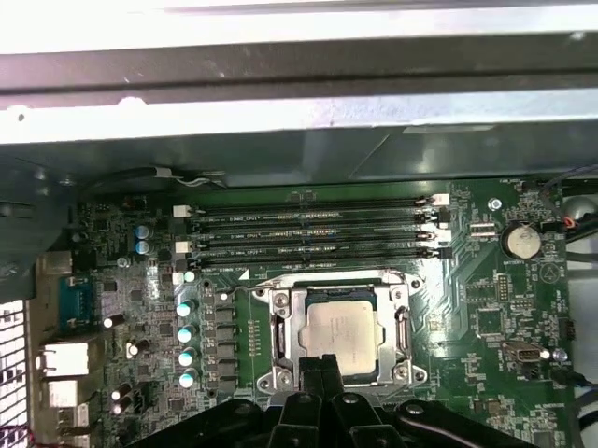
Operator: Give the depth of the point at column 32, row 124 relative to the camera. Measure in meters. Number only.
Robot: 0.076
Operator: please estimate depth for the point at column 220, row 396
Measure in meters. Number only.
Robot: 0.222
Operator: Does the point at column 514, row 133 lie farther from the camera than the point at column 200, row 240?
Robot: Nope
Operator: depth from camera for the point at column 296, row 337
Measure in meters. Number only.
Robot: 0.217
Operator: please estimate depth for the point at column 74, row 173
Measure in meters. Number only.
Robot: 0.164
